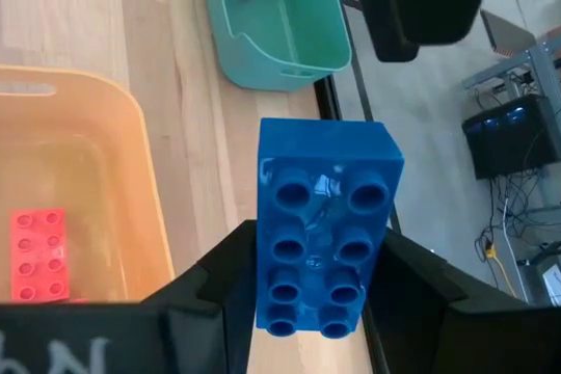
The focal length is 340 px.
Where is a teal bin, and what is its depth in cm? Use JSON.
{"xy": [283, 42], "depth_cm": 44.6}
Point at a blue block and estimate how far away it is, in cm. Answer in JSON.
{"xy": [324, 234], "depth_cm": 8.3}
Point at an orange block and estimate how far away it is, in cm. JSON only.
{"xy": [41, 252], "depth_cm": 23.2}
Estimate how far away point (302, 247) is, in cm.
8.3
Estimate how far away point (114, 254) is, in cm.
27.4
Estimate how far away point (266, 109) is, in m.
0.408
